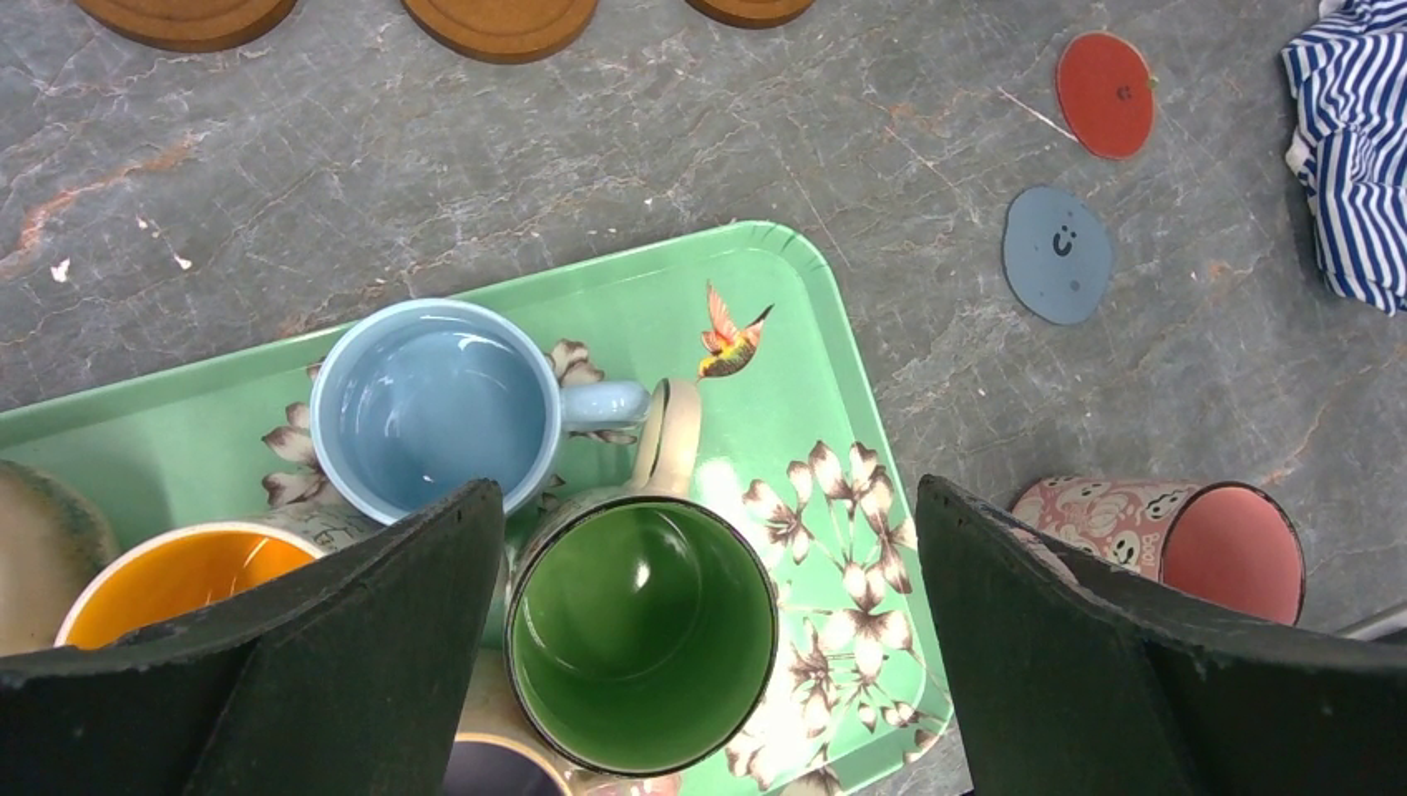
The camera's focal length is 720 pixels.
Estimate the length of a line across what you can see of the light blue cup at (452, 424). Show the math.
Actual size ≈ 9.2 cm
Opposite edges: (324, 361), (549, 473)
Apparent size = √((549 - 324)² + (473 - 361)²) = 251 px
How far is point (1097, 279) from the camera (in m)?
0.46
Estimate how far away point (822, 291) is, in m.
0.40
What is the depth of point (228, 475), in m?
0.33
